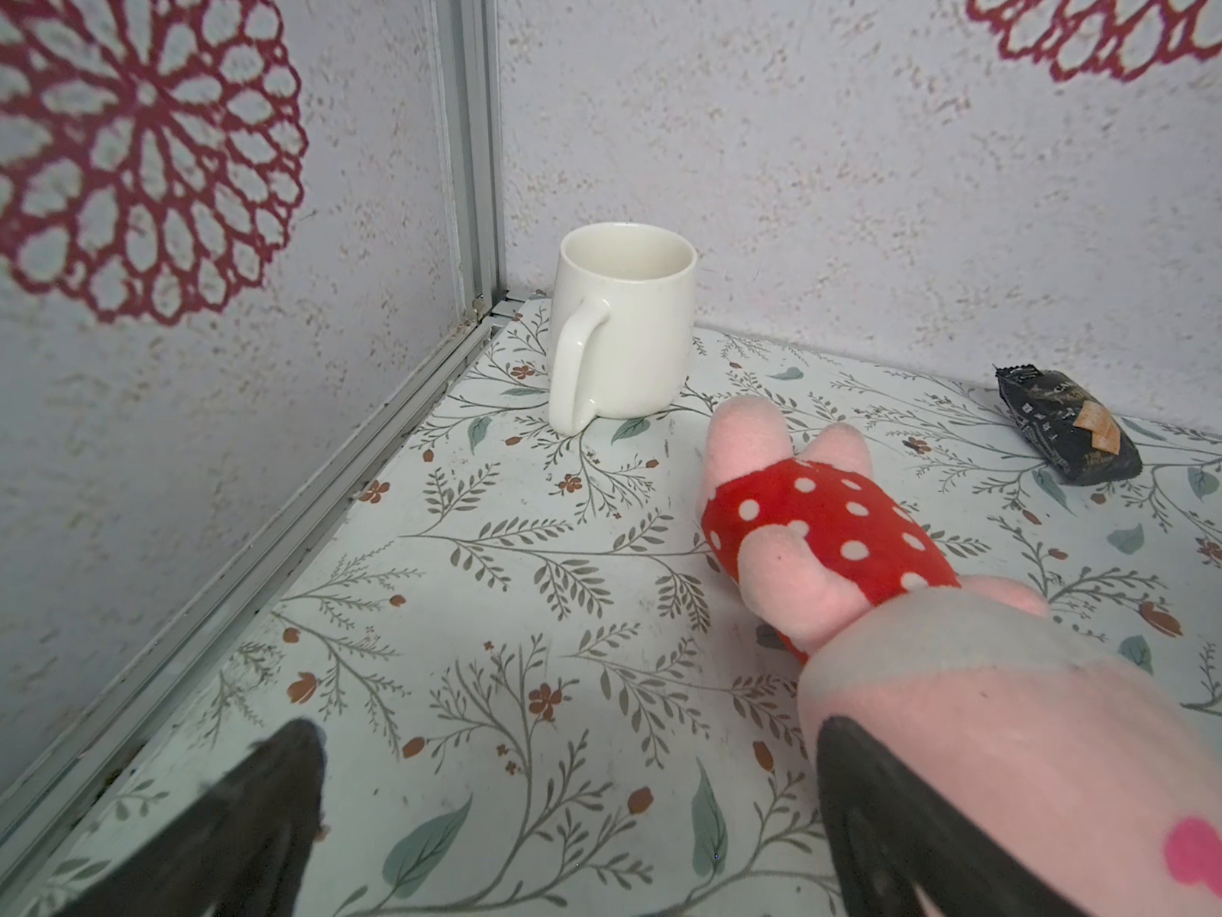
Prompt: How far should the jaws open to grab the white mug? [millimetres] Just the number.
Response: 83

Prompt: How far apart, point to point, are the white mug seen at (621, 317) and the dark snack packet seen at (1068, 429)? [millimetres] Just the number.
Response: 269

